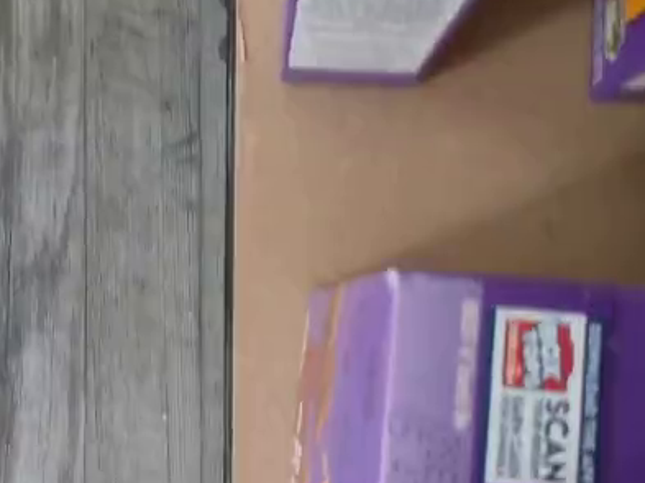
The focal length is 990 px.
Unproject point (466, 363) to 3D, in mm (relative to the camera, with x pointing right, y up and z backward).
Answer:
(20, -17, -138)

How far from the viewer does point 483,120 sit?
34.4cm

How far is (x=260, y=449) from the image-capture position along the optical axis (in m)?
0.333

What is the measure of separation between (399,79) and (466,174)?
40 mm

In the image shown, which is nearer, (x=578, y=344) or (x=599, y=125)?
(x=578, y=344)

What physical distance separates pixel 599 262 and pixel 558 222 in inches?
0.76

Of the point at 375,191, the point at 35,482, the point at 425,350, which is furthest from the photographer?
the point at 35,482

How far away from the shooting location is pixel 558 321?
0.455ft

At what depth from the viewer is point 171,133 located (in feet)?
1.339

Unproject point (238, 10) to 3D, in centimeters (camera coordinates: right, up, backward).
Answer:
(-2.9, 7.9, -34.5)

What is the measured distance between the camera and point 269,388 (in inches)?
13.17

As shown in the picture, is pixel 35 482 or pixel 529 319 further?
pixel 35 482

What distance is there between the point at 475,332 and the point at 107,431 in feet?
0.948

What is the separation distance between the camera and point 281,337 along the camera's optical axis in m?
0.336

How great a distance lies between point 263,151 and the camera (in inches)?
13.41

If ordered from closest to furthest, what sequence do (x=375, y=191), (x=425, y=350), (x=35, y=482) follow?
(x=425, y=350) → (x=375, y=191) → (x=35, y=482)

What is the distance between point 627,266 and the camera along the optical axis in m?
0.343

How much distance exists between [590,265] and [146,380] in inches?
7.09

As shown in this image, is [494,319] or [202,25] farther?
[202,25]

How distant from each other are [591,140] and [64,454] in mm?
236

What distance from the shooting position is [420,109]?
1.128 feet

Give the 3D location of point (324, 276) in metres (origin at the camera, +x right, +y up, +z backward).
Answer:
(0.001, -0.012, -0.339)

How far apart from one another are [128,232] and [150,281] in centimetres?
2.2
